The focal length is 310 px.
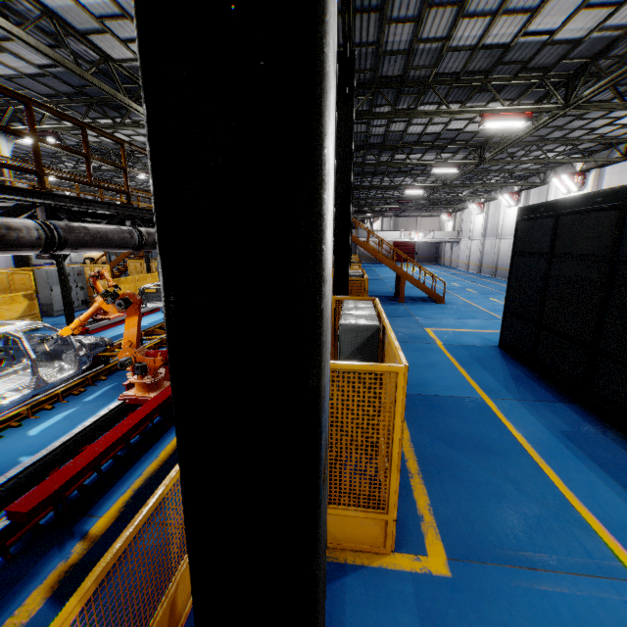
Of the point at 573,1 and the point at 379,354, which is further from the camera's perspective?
the point at 573,1

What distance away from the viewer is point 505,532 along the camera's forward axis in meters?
3.81

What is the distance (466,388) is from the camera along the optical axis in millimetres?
7605

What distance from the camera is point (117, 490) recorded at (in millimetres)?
4410

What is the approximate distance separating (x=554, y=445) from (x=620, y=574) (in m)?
2.39

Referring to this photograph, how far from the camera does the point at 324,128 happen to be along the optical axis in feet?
2.42

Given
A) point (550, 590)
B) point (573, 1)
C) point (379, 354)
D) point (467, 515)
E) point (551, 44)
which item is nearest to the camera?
point (550, 590)

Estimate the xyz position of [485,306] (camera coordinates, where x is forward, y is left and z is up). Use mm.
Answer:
(17750, -9735, 416)

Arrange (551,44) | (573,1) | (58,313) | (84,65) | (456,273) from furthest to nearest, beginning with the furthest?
(456,273)
(58,313)
(84,65)
(551,44)
(573,1)

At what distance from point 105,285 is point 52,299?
243cm

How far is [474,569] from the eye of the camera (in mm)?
3369

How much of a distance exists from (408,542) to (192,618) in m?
2.36

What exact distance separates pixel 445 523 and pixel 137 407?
5880mm

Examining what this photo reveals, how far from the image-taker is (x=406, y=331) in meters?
12.5

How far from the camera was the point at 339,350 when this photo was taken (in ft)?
16.3

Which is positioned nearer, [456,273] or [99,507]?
[99,507]

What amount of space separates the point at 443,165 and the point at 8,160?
19.4m

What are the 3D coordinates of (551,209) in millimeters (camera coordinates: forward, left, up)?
(8117, -6151, 2702)

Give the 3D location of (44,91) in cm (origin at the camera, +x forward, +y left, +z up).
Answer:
(1238, 1062, 876)

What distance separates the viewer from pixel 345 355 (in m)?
4.95

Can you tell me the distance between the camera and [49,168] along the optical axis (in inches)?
360

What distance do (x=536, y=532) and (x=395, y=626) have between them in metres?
2.19

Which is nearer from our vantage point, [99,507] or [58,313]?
[99,507]
